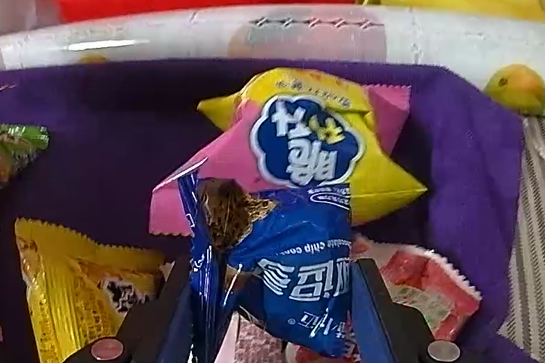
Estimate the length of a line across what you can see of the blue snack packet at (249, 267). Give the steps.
Real span: about 4.2 cm
Opposite edges: (190, 273), (349, 259)
Apparent span = sqrt((349 - 190)^2 + (273 - 259)^2) = 160 px
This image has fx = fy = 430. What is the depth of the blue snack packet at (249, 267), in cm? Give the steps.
Depth = focal length * real span / apparent span = 430 * 4.2 / 160 = 11.3 cm
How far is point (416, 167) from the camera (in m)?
0.188
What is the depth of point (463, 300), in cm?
12.6
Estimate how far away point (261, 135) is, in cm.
14.5
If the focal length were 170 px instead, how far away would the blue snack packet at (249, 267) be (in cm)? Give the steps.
Depth = focal length * real span / apparent span = 170 * 4.2 / 160 = 4.5 cm
